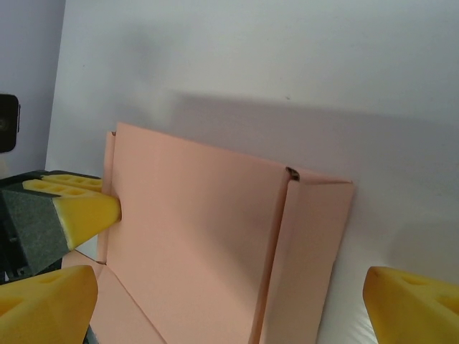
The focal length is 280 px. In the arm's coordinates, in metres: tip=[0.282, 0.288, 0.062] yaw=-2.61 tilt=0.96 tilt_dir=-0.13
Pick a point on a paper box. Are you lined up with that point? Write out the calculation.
Paper box: pixel (219, 254)
Spot straight below the gripper: (245, 274)
Offset right in the image ≈ -0.014 m
Offset up in the image ≈ 0.005 m
Image right, in the arm's axes = (cos(yaw), sin(yaw)) = (cos(-2.61), sin(-2.61)) = (-0.862, -0.507)
Image up, in the arm's axes = (-sin(yaw), cos(yaw)) = (0.507, -0.862)
Move = offset right × image right + offset up × image up = -0.014 × (-0.862, -0.507) + 0.005 × (0.507, -0.862) = (0.015, 0.003) m
New position = tip + move = (0.282, 0.288) + (0.015, 0.003) = (0.297, 0.291) m
Distance to move = √(0.015² + 0.003²) = 0.015 m
Lined up (within 0.02 m)? 0.015 < 0.02, so yes
